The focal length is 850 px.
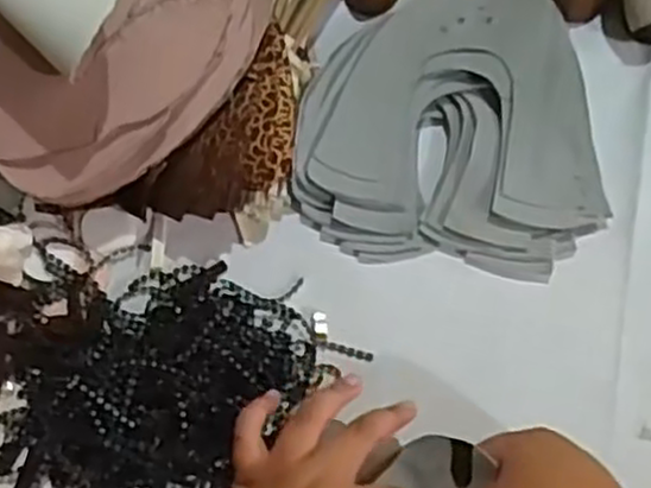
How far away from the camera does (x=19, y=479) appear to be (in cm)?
45.1

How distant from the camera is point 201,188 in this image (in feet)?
1.639

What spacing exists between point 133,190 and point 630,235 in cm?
31.0

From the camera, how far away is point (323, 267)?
0.536 metres

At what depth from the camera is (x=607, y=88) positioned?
24.01 inches

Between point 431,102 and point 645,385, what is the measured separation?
0.219 meters

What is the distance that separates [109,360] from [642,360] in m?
0.312

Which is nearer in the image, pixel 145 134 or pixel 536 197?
pixel 145 134

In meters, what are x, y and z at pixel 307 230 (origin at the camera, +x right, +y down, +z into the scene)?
(-0.013, -0.008, 0.547)

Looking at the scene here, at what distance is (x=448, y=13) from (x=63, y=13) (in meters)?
0.274

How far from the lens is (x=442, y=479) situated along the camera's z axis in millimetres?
464

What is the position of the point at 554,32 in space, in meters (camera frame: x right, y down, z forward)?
(0.140, -0.131, 0.557)

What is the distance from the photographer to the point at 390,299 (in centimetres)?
53.0

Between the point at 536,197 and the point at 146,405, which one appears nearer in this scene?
the point at 146,405

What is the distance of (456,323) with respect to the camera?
0.528 m

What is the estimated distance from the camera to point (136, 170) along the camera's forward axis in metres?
0.488

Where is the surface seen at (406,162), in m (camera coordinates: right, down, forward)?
(0.050, -0.052, 0.558)

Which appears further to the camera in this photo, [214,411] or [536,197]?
[536,197]

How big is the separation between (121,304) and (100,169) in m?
0.084

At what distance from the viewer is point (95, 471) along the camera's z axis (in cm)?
44.7

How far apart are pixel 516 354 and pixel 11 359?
0.302 m
